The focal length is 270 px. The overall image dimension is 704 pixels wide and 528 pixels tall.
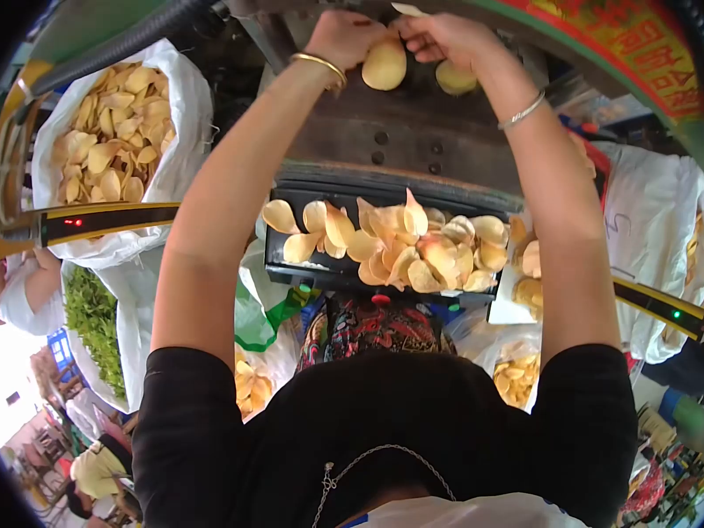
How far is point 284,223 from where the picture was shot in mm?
526

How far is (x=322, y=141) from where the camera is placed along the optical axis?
37.3 centimetres

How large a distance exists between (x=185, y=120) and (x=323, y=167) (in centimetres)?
24.5

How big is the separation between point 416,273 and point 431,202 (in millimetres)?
139

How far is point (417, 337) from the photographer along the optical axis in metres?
0.425

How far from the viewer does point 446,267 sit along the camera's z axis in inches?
18.59

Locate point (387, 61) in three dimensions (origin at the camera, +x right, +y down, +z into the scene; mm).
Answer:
(36, -232, 245)

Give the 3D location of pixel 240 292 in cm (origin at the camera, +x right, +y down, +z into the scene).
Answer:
(-28.2, 7.0, 64.2)

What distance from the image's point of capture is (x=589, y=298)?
15.2cm

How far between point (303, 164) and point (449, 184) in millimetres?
242

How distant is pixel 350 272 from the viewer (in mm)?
562

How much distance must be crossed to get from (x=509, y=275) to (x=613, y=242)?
28.5cm

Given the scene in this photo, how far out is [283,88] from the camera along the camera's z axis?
0.648 ft

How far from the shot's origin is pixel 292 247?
0.531 metres

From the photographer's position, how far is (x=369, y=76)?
0.260 m

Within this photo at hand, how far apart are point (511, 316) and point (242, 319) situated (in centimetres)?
68.0

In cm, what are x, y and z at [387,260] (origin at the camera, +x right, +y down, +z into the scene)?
(6.6, -0.6, 50.4)
